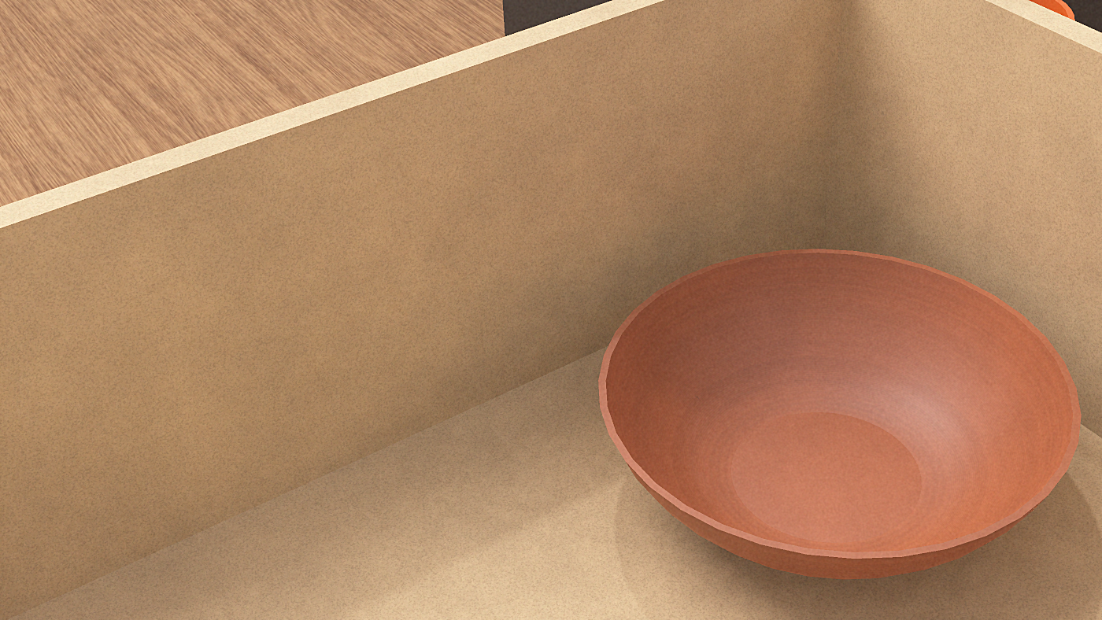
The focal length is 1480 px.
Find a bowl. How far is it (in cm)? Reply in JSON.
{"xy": [838, 411], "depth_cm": 64.6}
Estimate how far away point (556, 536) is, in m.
0.599
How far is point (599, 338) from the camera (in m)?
0.690
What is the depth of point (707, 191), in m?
0.681
